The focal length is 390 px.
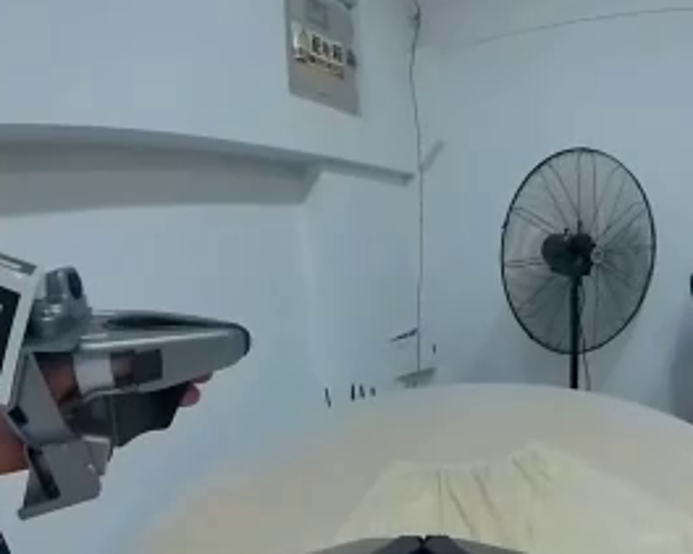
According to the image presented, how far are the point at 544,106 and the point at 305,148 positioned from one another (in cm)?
113.6

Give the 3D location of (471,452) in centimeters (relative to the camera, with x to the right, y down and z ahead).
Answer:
(20.9, 30.2, 61.2)

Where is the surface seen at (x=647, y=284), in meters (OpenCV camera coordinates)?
(1.206, -0.005, 1.326)

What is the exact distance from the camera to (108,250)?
3.279 ft

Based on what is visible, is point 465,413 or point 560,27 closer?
point 465,413

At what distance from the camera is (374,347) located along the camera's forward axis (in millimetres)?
1761

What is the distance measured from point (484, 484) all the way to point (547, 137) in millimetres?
1676

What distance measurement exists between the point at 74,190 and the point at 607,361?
6.812 feet

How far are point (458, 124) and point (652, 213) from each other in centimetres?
102.5

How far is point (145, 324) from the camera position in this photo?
267mm

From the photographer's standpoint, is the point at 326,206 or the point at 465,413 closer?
the point at 465,413

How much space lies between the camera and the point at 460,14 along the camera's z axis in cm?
185.8

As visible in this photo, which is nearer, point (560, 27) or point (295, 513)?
point (295, 513)

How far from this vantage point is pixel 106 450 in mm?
218

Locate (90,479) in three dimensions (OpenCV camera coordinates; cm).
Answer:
(-16.1, 11.5, 21.0)

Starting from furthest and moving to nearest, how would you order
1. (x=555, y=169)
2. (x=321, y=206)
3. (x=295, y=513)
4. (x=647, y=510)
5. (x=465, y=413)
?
(x=321, y=206)
(x=555, y=169)
(x=465, y=413)
(x=295, y=513)
(x=647, y=510)

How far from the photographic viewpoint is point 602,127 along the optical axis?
4.988ft

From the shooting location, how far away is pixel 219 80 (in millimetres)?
1120

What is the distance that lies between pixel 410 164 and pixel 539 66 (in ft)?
2.549

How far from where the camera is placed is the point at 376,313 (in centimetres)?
178.5

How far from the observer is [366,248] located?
1.750 meters

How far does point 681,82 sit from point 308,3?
1.574 m

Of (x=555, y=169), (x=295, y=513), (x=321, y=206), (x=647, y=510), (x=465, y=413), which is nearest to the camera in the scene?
(x=647, y=510)
